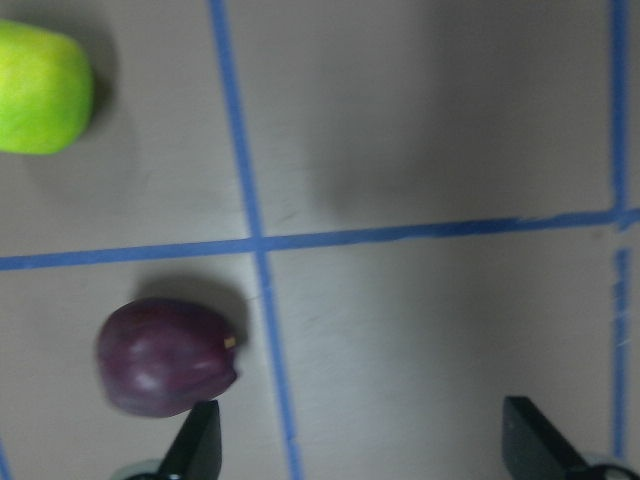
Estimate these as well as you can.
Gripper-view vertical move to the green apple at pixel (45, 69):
Up
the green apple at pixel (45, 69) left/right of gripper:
Left
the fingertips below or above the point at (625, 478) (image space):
Above
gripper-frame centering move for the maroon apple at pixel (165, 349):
Left by 4.2 in / down by 0.8 in
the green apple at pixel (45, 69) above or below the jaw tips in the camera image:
Above
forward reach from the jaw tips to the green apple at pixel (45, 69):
3.9 in
